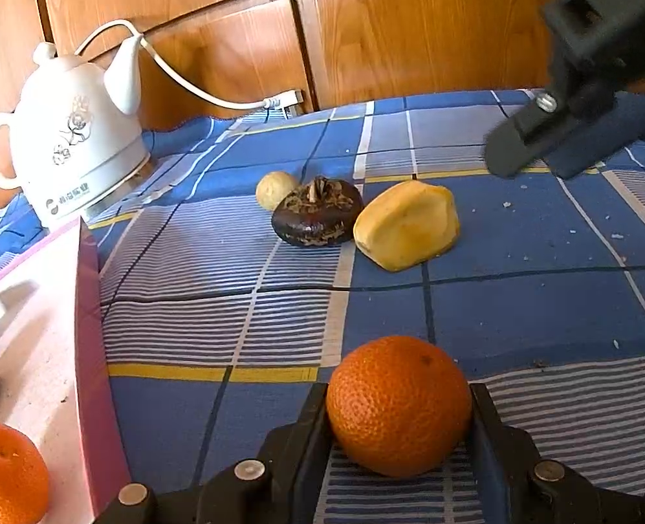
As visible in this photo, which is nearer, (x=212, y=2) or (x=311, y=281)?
(x=311, y=281)

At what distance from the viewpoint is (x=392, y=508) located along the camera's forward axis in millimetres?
92

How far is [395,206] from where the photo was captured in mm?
178

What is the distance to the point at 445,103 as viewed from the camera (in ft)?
1.205

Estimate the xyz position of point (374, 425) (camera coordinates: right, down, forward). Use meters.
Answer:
(0.011, 0.038, 0.086)

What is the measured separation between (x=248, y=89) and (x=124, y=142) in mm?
177

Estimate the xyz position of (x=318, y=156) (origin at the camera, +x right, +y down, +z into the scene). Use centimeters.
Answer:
(-0.5, -8.3, 30.9)

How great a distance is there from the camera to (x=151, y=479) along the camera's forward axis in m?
0.113

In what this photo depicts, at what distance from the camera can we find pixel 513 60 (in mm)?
393

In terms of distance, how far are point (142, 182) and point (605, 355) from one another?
412 mm

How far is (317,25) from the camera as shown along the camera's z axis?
411 millimetres

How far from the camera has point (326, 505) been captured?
0.097 m

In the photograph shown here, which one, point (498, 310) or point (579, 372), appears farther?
point (498, 310)

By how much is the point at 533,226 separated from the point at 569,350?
86 millimetres

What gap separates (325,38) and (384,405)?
444mm

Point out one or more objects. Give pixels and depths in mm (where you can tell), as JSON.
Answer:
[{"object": "cloth", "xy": [594, 306], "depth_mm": 133}, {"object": "orange", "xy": [398, 404], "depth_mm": 87}, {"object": "tray", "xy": [51, 369]}]

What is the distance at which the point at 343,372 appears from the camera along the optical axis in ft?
0.325
